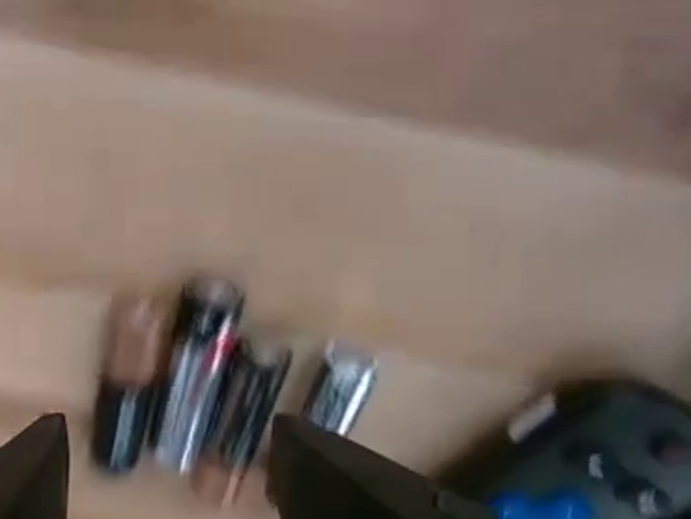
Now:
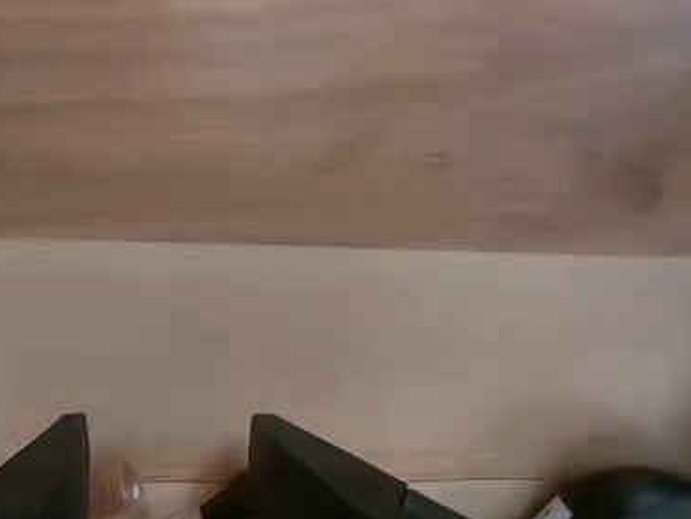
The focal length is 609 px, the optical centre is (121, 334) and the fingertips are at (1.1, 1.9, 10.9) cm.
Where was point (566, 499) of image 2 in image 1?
[556, 400]
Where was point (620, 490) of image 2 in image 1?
[605, 397]
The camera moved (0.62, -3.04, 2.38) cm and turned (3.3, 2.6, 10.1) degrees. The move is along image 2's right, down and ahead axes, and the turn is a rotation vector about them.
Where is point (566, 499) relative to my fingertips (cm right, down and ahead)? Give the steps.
In image 1: (556, 400)
Lens distortion: small
Without the rotation = (556, 400) rotated by (-3.3, -2.6, -10.1) degrees = (525, 360)
Shift in y = 360 − 499 = -139 px
Pixels from centre = 360 − 334 = 26 px
Depth = (focal length × move down − pixels from centre × move ahead) ÷ shift = (609 × (-3.04) − 26 × 2.38) ÷ (-139) = (-1851.36 − 61.88) ÷ (-139) = -1913.24 ÷ (-139) = 13.8 cm
Right of the camera = (x − centre x) × depth ÷ focal length = (566 − 121) × 13.8 ÷ 609 = 10.1 cm
Down from the camera = (y − centre y) × depth ÷ focal length = (499 − 334) × 13.8 ÷ 609 = 3.7 cm
From the fingertips = (right, down, depth) − fingertips = (10.1, 3.7, 13.8) − (1.1, 1.9, 10.9) = (9.0, 1.8, 2.9) cm
Between the fingers? no
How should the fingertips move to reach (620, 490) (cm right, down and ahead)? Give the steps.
In image 1: (605, 397)
Lens distortion: small
Without the rotation = (605, 397) rotated by (-3.3, -2.6, -10.1) degrees = (570, 349)
Shift in y = 349 − 490 = -141 px
Pixels from centre = 349 − 334 = 15 px
Depth = (focal length × move down − pixels from centre × move ahead) ÷ shift = (609 × (-3.04) − 15 × 2.38) ÷ (-141) = (-1851.36 − 35.7) ÷ (-141) = -1887.06 ÷ (-141) = 13.4 cm
Right of the camera = (x − centre x) × depth ÷ focal length = (620 − 121) × 13.4 ÷ 609 = 11.0 cm
Down from the camera = (y − centre y) × depth ÷ focal length = (490 − 334) × 13.4 ÷ 609 = 3.4 cm
From the fingertips = (right, down, depth) − fingertips = (11.0, 3.4, 13.4) − (1.1, 1.9, 10.9) = (9.9, 1.5, 2.5) cm
Between the fingers? no
